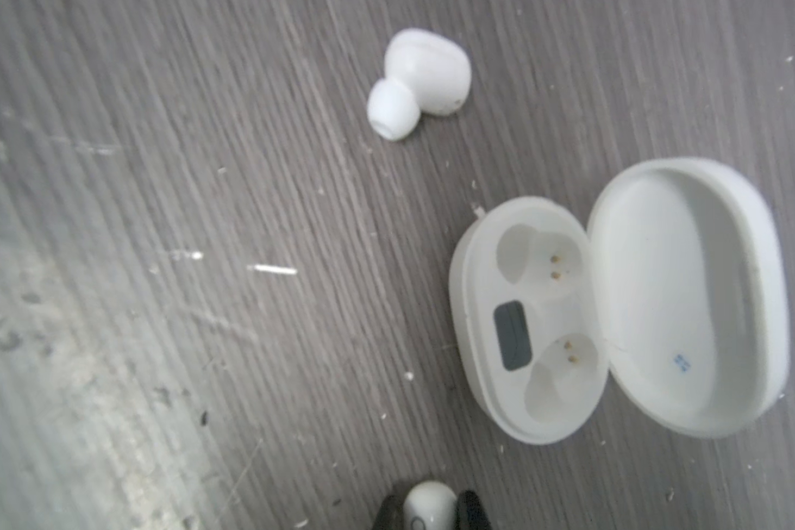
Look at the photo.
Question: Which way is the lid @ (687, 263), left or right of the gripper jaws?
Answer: Right.

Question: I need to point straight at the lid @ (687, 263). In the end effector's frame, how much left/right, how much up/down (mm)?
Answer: Go 56 millimeters to the right and 60 millimeters up.

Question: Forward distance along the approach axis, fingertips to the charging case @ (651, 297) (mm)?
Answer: 16 millimeters.

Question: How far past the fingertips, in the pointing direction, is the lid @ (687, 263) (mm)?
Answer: 11 millimeters.

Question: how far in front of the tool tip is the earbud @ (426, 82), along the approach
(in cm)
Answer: 3.9 centimeters.

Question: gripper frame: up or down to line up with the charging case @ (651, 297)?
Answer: Up.

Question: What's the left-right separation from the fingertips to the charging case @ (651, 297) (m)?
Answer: Right 0.054 meters.

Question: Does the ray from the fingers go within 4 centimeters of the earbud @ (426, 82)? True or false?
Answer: False.

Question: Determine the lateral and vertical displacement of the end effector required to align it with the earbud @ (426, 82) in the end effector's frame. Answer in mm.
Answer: Right 1 millimeter; up 92 millimeters.

